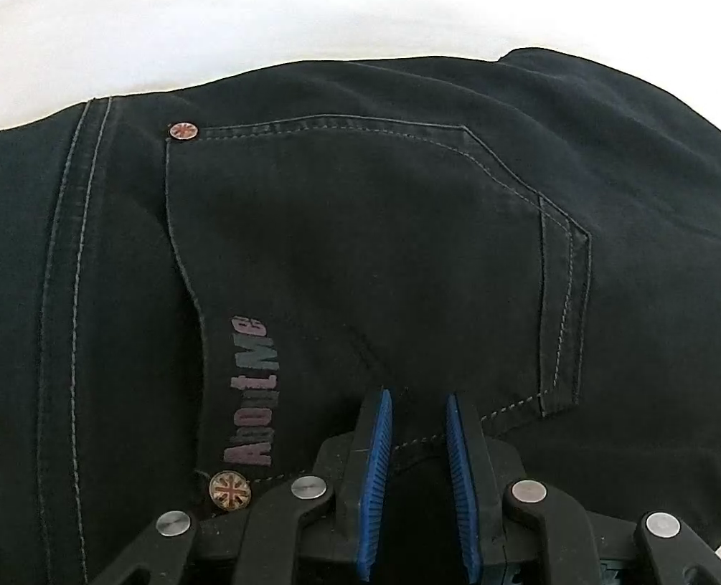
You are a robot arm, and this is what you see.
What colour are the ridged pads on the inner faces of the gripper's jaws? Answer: The ridged pads are blue.
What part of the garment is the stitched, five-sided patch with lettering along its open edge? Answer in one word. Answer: Pocket
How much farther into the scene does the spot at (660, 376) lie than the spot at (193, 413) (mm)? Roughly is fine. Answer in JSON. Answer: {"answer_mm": 26}
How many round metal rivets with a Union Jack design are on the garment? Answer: Two rivets
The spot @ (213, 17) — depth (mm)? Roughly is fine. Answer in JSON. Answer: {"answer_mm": 259}
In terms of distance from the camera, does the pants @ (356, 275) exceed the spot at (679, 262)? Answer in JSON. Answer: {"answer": false}
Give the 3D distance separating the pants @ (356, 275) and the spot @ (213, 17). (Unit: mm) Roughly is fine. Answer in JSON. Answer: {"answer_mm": 249}
